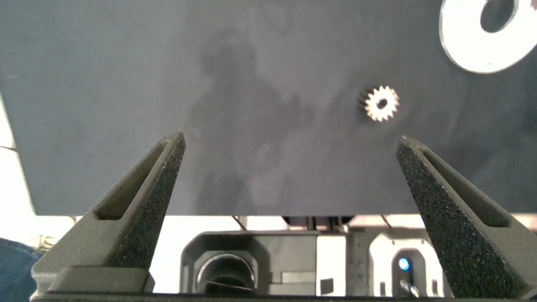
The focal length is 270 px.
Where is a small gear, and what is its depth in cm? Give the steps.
Pixel: (383, 99)
Endpoints: (368, 115), (395, 92)
Size in pixels = √((395 − 368)² + (115 − 92)²) = 35 px
True size ≈ 4.4 cm
Distance from the camera = focal length × true size ÷ size in pixels = 270 × 4.4 ÷ 35 = 33.9 cm
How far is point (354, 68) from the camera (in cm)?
33.7
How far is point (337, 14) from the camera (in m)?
0.313
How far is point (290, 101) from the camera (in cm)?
34.5
